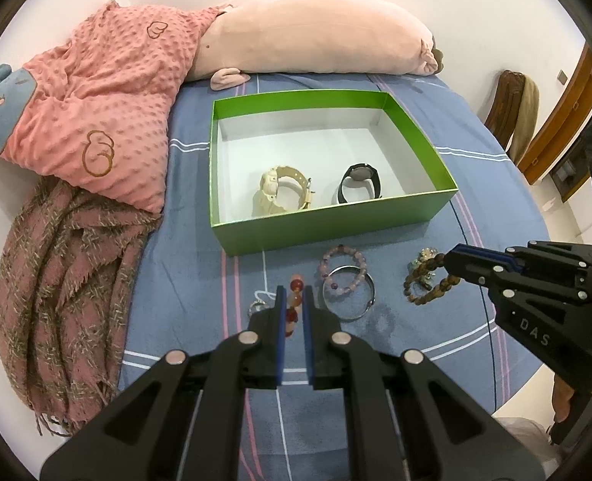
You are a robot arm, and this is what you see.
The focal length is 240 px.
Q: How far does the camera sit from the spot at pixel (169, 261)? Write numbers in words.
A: Twenty-five centimetres.
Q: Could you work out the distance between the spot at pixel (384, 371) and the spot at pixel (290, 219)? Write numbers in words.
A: Sixteen centimetres.
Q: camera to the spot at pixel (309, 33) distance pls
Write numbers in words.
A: Thirty-four centimetres.
